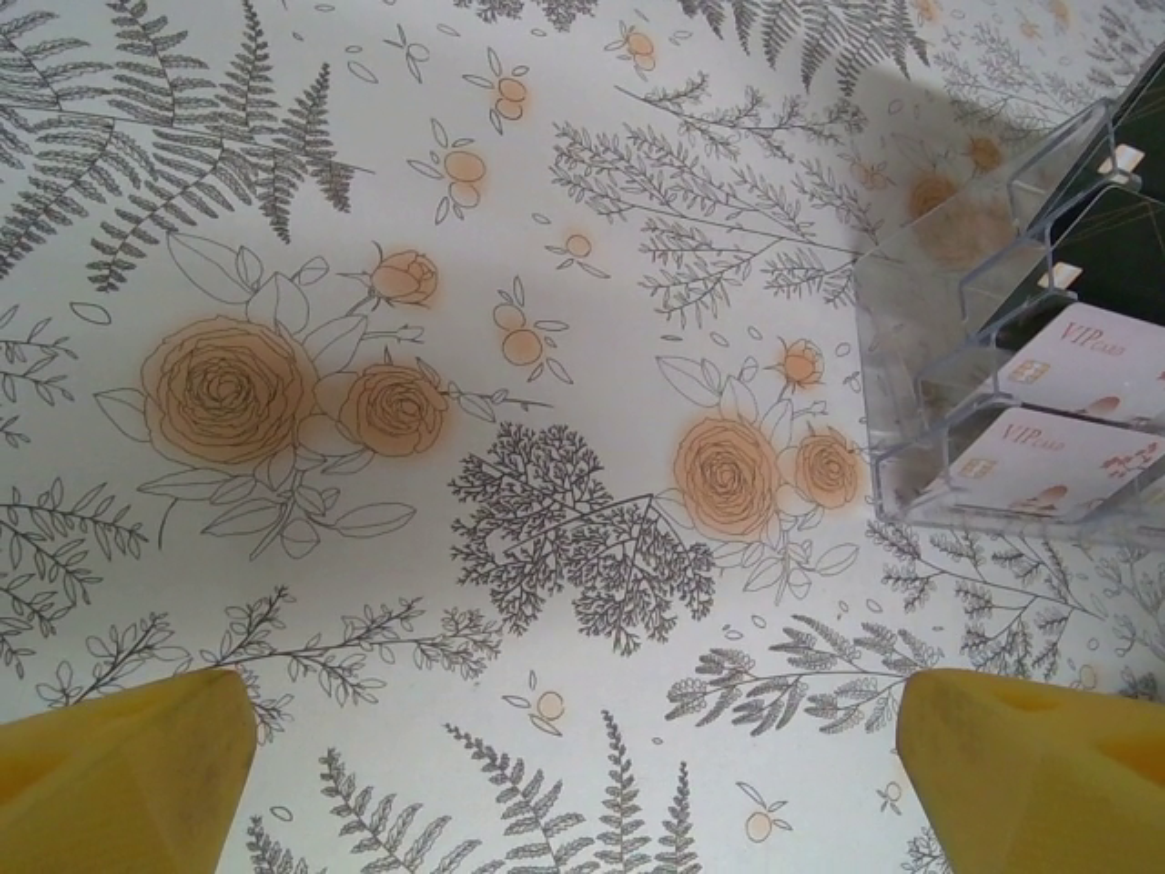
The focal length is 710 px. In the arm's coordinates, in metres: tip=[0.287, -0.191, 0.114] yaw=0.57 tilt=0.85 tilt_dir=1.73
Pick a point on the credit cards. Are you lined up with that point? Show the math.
Credit cards: at (1074, 454)
Going straight down, the gripper lands at: (440, 683)
Gap right in the picture ≈ 0.205 m
Gap up in the picture ≈ 0.071 m
Picture right, in the arm's axes = (cos(yaw), sin(yaw)) = (cos(0.57), sin(0.57)) = (0.842, 0.540)
Picture up, in the arm's axes = (-sin(yaw), cos(yaw)) = (-0.540, 0.842)
Move = gap right × picture right + gap up × picture up = 0.205 × (0.842, 0.540) + 0.071 × (-0.540, 0.842) = (0.134, 0.170) m
Goal = tip + move = (0.287, -0.191) + (0.134, 0.170) = (0.421, -0.021) m
Distance to move = √(0.134² + 0.170²) = 0.216 m
Lined up (within 0.02 m)? 0.216 ≥ 0.02, so no
